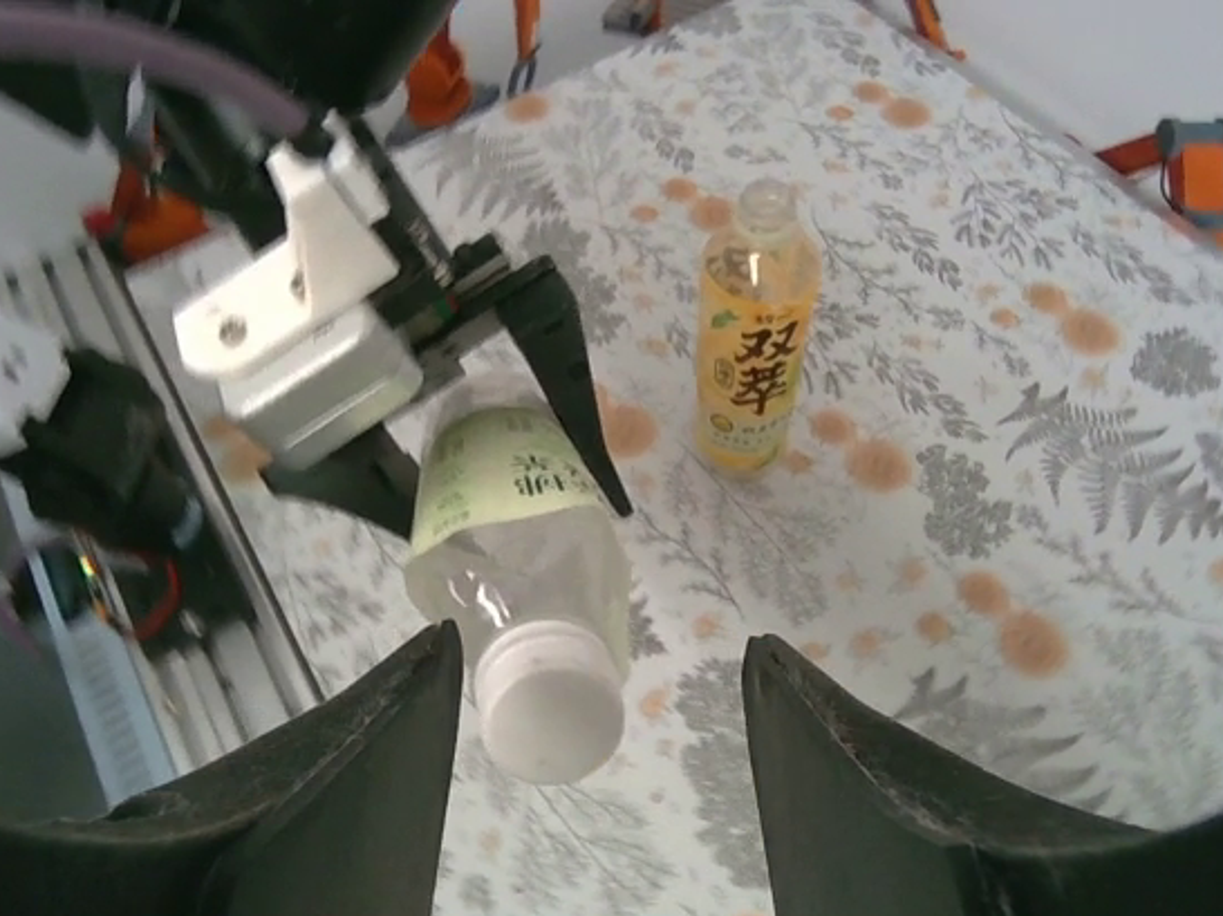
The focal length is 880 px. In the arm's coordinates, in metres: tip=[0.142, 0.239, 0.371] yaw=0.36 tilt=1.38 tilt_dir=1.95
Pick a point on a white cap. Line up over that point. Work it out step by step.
White cap: pixel (547, 695)
Where the gripper would land: (615, 714)
Error right in the image ≈ -0.013 m
Error up in the image ≈ 0.002 m
Image right, in the arm's axes = (cos(yaw), sin(yaw)) = (cos(0.36), sin(0.36)) = (0.936, 0.352)
Image up, in the arm's axes = (-sin(yaw), cos(yaw)) = (-0.352, 0.936)
Move = error right * image right + error up * image up = -0.013 * (0.936, 0.352) + 0.002 * (-0.352, 0.936) = (-0.013, -0.003) m
Target = tip + move = (0.142, 0.239) + (-0.013, -0.003) = (0.129, 0.236) m
Length of the move = sqrt((-0.013)^2 + (-0.003)^2) = 0.013 m
Lined up before moving (within 0.02 m)? 0.013 < 0.02, so yes
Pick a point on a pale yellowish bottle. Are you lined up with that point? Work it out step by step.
Pale yellowish bottle: pixel (507, 505)
Where the gripper would land: (615, 714)
Error right in the image ≈ -0.028 m
Error up in the image ≈ 0.056 m
Image right, in the arm's axes = (cos(yaw), sin(yaw)) = (cos(0.36), sin(0.36)) = (0.936, 0.352)
Image up, in the arm's axes = (-sin(yaw), cos(yaw)) = (-0.352, 0.936)
Move = error right * image right + error up * image up = -0.028 * (0.936, 0.352) + 0.056 * (-0.352, 0.936) = (-0.046, 0.043) m
Target = tip + move = (0.142, 0.239) + (-0.046, 0.043) = (0.096, 0.282) m
Length of the move = sqrt((-0.046)^2 + 0.043^2) = 0.063 m
Lined up (within 0.02 m)? 0.063 >= 0.02, so no
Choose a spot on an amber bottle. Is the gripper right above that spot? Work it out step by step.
Amber bottle: pixel (760, 337)
Where the gripper would land: (615, 714)
Error right in the image ≈ 0.061 m
Error up in the image ≈ 0.258 m
Image right, in the arm's axes = (cos(yaw), sin(yaw)) = (cos(0.36), sin(0.36)) = (0.936, 0.352)
Image up, in the arm's axes = (-sin(yaw), cos(yaw)) = (-0.352, 0.936)
Move = error right * image right + error up * image up = 0.061 * (0.936, 0.352) + 0.258 * (-0.352, 0.936) = (-0.034, 0.263) m
Target = tip + move = (0.142, 0.239) + (-0.034, 0.263) = (0.108, 0.502) m
Length of the move = sqrt((-0.034)^2 + 0.263^2) = 0.265 m
Lined up (within 0.02 m)? 0.265 >= 0.02, so no
